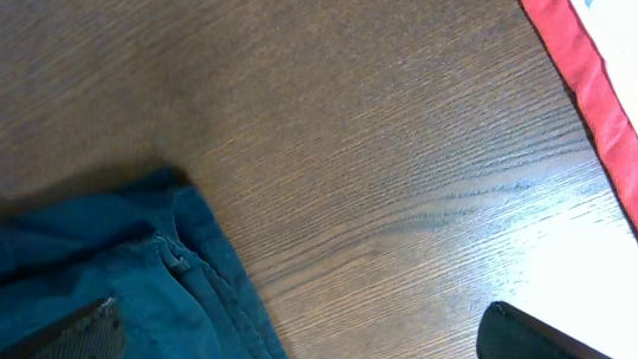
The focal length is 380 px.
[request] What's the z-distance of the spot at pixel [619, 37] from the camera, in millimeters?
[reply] The depth is 207 mm.
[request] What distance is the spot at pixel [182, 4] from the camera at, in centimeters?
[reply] Maybe 23.2 cm.
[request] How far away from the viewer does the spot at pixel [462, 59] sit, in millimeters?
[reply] Around 223 mm.
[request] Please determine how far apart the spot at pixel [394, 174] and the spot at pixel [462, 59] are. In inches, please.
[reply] Best guess: 3.0 in.
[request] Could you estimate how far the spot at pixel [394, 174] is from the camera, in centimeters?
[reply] 23.6 cm from the camera.
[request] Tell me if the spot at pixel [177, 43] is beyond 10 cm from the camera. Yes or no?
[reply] yes
